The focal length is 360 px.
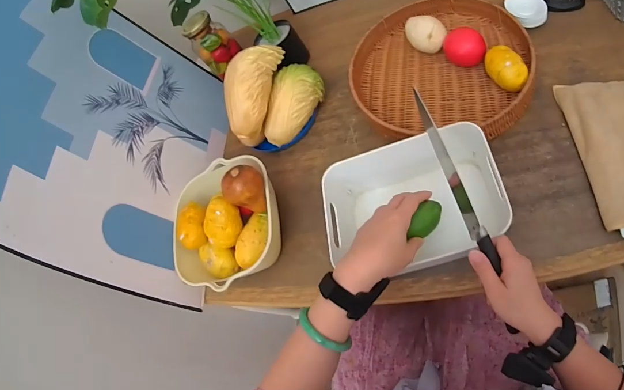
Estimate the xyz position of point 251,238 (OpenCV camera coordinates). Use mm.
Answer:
(-99, 71, 573)

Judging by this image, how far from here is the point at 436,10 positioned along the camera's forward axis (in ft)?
2.112

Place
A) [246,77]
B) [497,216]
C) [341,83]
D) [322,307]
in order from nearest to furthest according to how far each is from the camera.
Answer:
[322,307] < [497,216] < [246,77] < [341,83]

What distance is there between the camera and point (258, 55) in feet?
1.976

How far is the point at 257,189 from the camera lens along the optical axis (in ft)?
1.819

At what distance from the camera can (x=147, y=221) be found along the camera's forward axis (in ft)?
1.997

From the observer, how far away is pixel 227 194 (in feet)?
1.819

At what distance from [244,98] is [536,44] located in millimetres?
549

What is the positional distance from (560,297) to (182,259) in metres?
1.052

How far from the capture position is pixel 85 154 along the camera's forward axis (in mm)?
533

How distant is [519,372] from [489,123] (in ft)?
1.175

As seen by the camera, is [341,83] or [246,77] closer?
[246,77]

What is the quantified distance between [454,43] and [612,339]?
0.996 metres

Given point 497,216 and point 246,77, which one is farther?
point 246,77

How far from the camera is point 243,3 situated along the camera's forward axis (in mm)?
614

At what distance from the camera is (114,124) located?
0.591m

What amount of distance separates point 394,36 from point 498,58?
0.845 feet

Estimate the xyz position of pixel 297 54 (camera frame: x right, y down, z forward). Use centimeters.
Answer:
(-3.7, -31.1, 74.9)

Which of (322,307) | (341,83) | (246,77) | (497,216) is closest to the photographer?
(322,307)

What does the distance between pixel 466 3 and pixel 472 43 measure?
0.155 metres

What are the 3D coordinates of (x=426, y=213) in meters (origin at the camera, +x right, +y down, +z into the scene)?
(0.148, 0.026, 0.444)

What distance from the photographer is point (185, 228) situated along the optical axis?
0.603 metres
